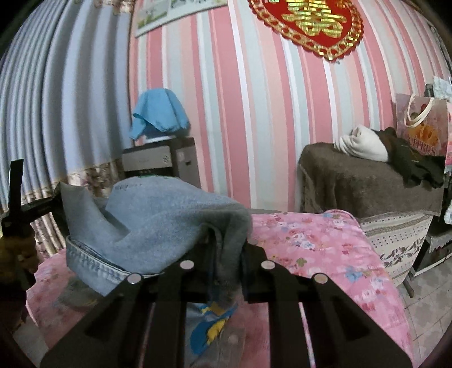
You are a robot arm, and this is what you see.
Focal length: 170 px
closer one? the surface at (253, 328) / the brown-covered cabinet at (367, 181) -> Pretty sure it's the surface at (253, 328).
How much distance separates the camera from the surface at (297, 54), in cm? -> 76.2 centimeters from the camera.
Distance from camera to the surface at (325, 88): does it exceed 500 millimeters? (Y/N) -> Y.
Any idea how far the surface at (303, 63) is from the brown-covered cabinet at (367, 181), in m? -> Roughly 0.776 meters.
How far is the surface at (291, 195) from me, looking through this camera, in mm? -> I'd say 1060 millimeters.
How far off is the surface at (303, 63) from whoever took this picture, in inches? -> About 30.5 inches from the camera.
